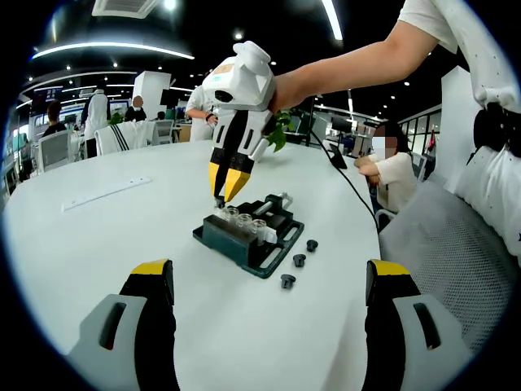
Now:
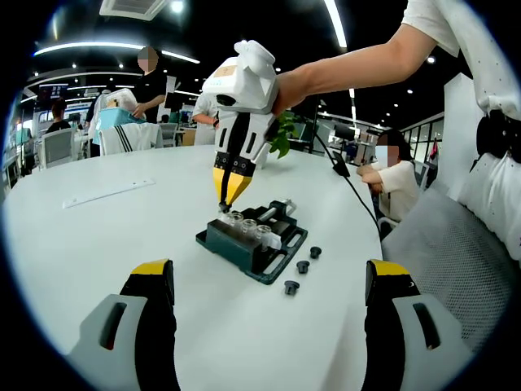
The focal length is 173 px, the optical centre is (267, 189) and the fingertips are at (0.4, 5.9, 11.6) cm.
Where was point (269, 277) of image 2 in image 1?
[265, 271]
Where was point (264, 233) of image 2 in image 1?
[259, 227]
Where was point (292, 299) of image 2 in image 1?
[289, 293]
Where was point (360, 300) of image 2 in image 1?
[360, 298]
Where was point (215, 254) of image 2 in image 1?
[211, 249]
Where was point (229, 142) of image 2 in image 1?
[225, 138]
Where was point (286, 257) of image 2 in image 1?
[283, 251]
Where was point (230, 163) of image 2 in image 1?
[227, 158]
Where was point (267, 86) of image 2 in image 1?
[263, 83]
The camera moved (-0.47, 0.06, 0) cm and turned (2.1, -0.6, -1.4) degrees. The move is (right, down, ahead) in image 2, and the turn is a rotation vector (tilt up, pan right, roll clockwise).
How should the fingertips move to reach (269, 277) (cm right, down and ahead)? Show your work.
In image 1: (265, 271)
Lens distortion: small
With the camera's turn undone = (265, 271) rotated by (-2.1, 0.6, 1.4) degrees = (265, 279)
Parallax in x = 265 - 269 = -4 px, too small to triangulate
Depth: about 19.7 cm
Right of the camera: about 0.2 cm
Down from the camera: about 11.0 cm
From the fingertips = (right, down, depth) - fingertips = (0.2, 11.0, 19.7) - (0.4, 5.9, 11.6) = (-0.2, 5.1, 8.1) cm
Between the fingers? no
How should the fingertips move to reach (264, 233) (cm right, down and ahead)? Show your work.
In image 1: (259, 227)
Lens distortion: small
With the camera's turn undone = (259, 227) rotated by (-2.1, 0.6, 1.4) degrees = (260, 233)
Parallax in x = 260 - 264 = -4 px, too small to triangulate
Depth: about 21.4 cm
Right of the camera = (x - centre x) * depth / focal length = (264 - 267) * 21.4 / 173 = -0.4 cm
Down from the camera = (y - centre y) * depth / focal length = (233 - 189) * 21.4 / 173 = 5.4 cm
From the fingertips = (right, down, depth) - fingertips = (-0.4, 5.4, 21.4) - (0.4, 5.9, 11.6) = (-0.8, -0.5, 9.8) cm
Between the fingers? no
